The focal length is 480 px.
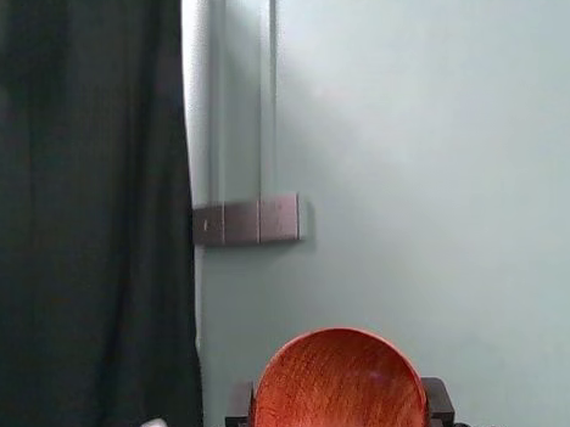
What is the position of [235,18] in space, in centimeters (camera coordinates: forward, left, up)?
(108.4, 11.0, 43.7)

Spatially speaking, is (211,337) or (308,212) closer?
(308,212)

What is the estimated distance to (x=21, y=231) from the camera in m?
0.843

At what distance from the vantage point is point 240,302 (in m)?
1.000

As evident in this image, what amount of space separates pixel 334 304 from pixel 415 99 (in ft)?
1.329

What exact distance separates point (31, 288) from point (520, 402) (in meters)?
0.830

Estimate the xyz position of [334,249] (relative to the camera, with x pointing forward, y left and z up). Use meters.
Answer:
(0.906, -0.094, -0.069)

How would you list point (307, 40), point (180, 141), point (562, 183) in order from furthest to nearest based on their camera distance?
1. point (180, 141)
2. point (307, 40)
3. point (562, 183)

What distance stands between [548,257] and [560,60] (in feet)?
1.031

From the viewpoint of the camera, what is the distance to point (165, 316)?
0.993 meters

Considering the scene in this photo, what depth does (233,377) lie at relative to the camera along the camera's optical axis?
986mm

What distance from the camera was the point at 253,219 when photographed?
955mm

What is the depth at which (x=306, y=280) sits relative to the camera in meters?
0.927

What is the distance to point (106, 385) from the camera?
3.023ft

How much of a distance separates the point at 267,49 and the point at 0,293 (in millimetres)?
690

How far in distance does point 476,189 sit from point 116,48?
0.758 metres

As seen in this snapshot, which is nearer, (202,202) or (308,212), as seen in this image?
(308,212)

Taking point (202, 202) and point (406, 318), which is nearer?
point (406, 318)

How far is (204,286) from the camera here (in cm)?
105.3

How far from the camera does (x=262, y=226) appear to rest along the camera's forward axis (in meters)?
0.943

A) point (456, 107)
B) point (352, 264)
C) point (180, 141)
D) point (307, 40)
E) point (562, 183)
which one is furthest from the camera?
point (180, 141)

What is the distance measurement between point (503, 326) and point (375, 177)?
1.099 ft

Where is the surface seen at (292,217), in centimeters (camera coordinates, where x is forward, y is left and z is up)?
(91.0, -1.6, -0.7)
